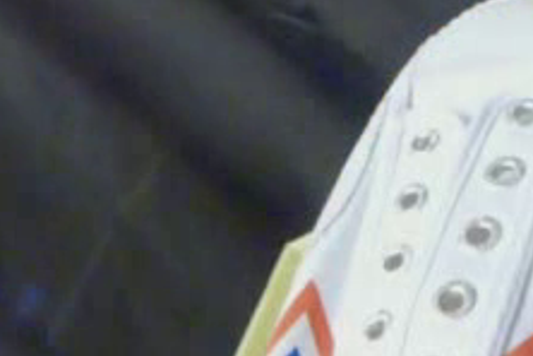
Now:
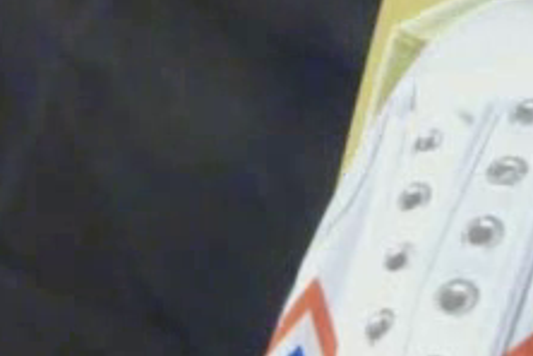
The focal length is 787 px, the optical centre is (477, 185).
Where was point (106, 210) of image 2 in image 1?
[139, 345]
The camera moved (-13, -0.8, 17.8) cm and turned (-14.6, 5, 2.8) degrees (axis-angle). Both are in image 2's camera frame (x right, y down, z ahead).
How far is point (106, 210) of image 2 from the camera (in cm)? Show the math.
In image 1: (139, 345)
Lens distortion: too large to triangulate
Depth: about 72.3 cm
